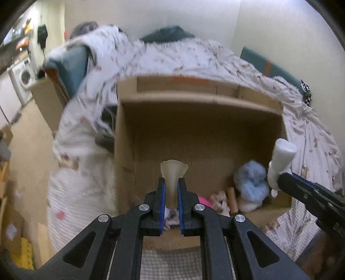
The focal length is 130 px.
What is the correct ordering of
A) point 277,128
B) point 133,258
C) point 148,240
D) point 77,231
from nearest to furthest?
point 133,258 < point 148,240 < point 77,231 < point 277,128

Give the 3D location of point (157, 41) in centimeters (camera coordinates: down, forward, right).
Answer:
(-104.4, 101.9, -13.7)

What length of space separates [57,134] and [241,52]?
5.726 feet

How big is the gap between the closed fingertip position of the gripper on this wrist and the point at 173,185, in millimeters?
18

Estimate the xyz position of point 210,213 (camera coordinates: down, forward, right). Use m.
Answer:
(0.041, 0.072, 0.025)

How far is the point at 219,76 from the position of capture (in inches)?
24.81

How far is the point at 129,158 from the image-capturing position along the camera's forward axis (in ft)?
0.648

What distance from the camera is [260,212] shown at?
181mm

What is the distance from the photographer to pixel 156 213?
0.076 metres

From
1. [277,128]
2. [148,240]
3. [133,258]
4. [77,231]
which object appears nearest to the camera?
[133,258]

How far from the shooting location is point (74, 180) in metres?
0.225

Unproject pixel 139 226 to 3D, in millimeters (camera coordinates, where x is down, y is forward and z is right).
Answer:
(45, 64, -18)

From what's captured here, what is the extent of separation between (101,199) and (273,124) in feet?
1.216

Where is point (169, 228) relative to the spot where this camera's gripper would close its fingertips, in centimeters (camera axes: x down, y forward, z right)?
(8.9, 4.3, -0.3)

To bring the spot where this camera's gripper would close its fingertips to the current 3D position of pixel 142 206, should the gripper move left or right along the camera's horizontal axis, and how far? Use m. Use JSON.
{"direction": "left", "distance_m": 0.019}

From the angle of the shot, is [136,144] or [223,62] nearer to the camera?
[136,144]

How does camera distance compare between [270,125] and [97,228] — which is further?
[270,125]

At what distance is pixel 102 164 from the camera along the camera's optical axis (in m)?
0.257

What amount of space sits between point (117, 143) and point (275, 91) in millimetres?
969

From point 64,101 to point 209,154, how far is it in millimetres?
498

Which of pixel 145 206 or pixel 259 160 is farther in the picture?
pixel 259 160

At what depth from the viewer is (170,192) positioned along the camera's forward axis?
11.3 cm

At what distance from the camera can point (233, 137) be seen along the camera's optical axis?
26.8 centimetres

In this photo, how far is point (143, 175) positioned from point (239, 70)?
1.000 metres

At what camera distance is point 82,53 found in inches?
13.89

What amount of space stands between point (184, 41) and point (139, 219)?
140.0 cm

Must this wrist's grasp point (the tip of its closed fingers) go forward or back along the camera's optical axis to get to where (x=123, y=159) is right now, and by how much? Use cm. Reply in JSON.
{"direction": "forward", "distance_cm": 3.0}
